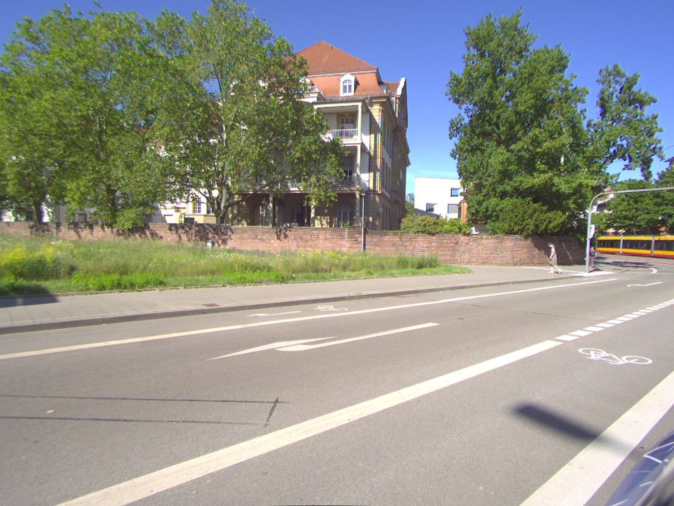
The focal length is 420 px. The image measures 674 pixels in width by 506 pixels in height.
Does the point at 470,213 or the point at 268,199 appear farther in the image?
the point at 470,213

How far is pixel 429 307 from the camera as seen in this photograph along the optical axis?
10.8m

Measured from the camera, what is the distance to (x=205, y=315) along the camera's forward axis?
887cm

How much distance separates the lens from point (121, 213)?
33284mm

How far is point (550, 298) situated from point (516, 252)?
67.2 ft

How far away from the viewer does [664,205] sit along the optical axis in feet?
247

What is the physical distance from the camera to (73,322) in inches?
296

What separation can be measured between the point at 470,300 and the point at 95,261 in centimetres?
1107

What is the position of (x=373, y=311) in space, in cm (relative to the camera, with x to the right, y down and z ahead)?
(85, 132, 987)

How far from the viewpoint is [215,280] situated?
12.9m

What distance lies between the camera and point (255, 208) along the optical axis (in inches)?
1799

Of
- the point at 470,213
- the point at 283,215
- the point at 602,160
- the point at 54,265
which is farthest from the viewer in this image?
the point at 470,213

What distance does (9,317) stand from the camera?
7.42 m

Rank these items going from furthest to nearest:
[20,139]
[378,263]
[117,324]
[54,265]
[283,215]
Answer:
[283,215] → [20,139] → [378,263] → [54,265] → [117,324]

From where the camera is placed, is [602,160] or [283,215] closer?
[602,160]

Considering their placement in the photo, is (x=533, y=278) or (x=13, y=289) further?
(x=533, y=278)

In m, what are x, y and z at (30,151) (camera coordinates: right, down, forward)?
(-25.40, -8.08, 33.63)

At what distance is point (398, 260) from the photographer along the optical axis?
2130 centimetres

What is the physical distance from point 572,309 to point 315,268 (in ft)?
31.5

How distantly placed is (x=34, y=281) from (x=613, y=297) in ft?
55.1

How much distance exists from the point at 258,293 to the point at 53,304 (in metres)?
4.80

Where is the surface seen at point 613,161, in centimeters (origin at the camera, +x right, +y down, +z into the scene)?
(2121, -679, 3290)

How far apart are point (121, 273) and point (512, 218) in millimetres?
29081
